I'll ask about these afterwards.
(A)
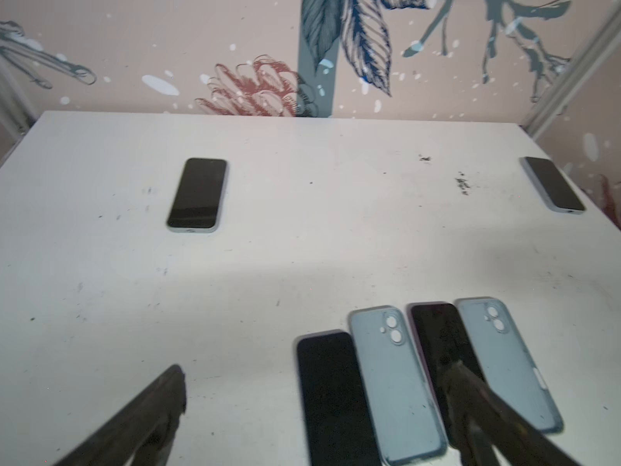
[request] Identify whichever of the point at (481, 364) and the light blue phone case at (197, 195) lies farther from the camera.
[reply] The light blue phone case at (197, 195)
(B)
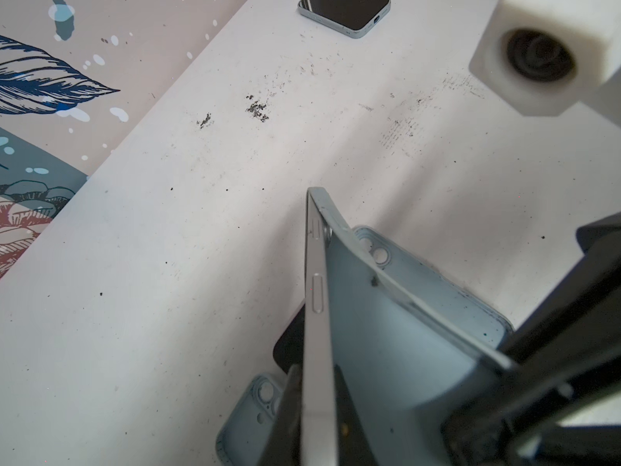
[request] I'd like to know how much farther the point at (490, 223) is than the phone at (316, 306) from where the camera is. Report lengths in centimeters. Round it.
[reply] 15 cm
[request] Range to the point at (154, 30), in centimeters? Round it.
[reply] 44 cm
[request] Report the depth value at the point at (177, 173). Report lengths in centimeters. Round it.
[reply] 39 cm
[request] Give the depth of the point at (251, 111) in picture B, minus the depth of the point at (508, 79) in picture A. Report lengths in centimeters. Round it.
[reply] -23 cm
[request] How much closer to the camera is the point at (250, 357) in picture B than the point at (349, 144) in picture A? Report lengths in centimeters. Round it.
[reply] 31 cm
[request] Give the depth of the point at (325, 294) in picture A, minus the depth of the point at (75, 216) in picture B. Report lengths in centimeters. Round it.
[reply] -6 cm
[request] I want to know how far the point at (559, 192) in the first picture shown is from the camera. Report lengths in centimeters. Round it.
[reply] 54 cm
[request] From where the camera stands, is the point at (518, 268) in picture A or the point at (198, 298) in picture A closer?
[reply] The point at (198, 298) in picture A
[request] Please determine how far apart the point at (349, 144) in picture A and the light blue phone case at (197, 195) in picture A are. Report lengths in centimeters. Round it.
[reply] 33 cm
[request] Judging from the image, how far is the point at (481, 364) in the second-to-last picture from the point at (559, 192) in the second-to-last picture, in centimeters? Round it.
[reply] 43 cm
